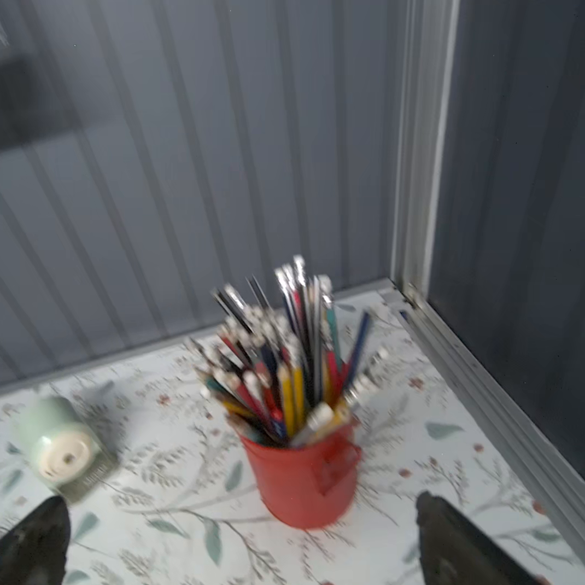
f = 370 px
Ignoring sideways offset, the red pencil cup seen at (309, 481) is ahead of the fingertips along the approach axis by 11.8cm.
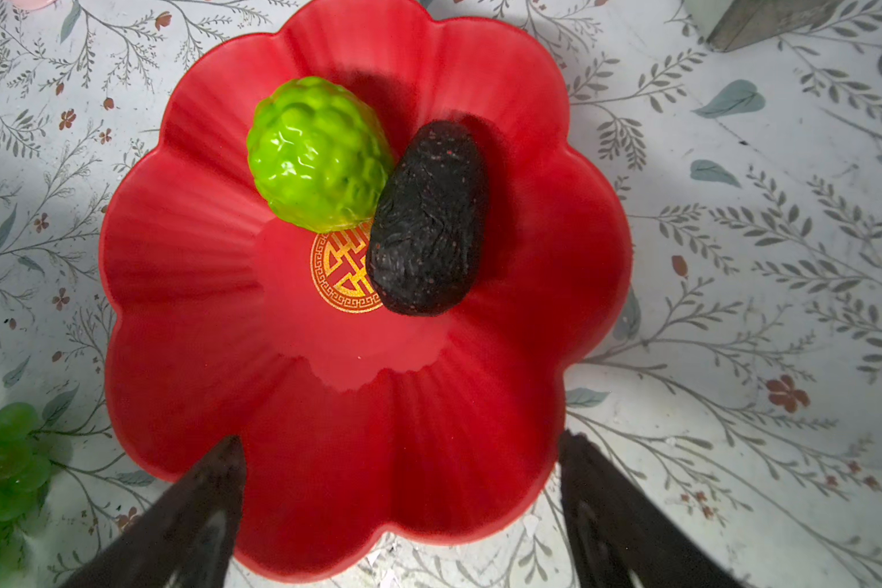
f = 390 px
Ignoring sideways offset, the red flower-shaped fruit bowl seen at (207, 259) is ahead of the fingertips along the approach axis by 14.1cm.
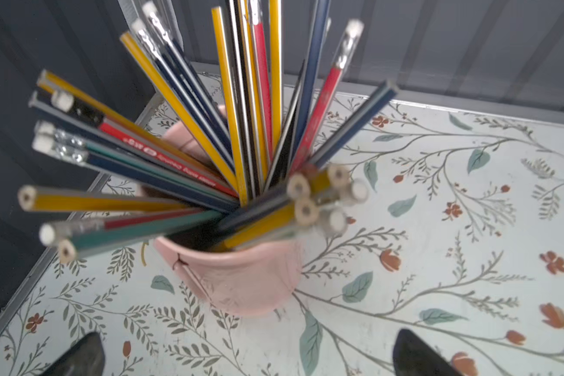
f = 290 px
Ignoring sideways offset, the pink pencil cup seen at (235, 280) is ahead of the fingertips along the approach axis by 5.5cm.
